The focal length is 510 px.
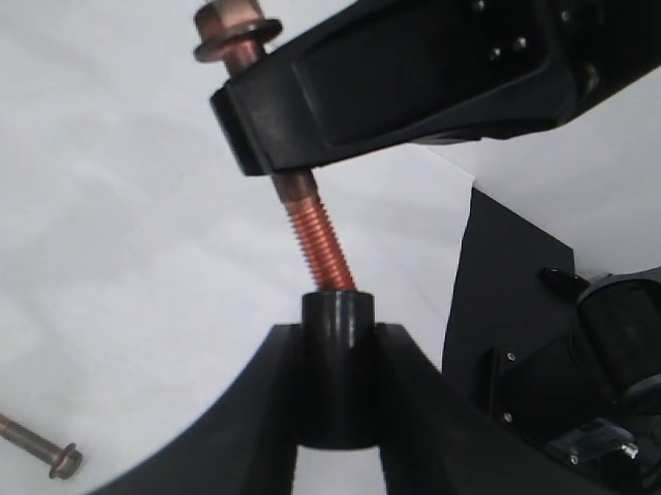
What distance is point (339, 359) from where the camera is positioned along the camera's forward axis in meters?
0.107

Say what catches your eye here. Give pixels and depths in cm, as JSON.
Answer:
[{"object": "sleeve", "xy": [337, 357], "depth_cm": 10.8}]

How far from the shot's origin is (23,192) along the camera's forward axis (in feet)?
1.294

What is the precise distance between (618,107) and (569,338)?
33.1 cm

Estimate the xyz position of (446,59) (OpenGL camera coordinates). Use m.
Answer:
(0.024, 0.034, -0.105)

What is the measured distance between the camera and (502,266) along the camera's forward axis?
0.605 meters

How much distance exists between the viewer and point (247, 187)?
1.647ft

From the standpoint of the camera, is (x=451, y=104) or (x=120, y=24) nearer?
(x=451, y=104)

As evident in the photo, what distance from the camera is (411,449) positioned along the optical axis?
75mm

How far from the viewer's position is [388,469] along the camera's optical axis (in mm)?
96

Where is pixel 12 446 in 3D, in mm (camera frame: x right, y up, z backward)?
(-178, -124, -287)

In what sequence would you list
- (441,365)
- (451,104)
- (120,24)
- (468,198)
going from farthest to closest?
(468,198), (120,24), (441,365), (451,104)

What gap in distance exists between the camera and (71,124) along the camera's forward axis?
18.07 inches

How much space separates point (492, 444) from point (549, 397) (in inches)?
14.72

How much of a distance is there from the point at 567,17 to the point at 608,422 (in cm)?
38.2

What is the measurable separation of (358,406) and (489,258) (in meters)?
0.530

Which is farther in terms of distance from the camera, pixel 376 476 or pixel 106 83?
pixel 106 83

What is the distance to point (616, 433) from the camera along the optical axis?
15.70 inches
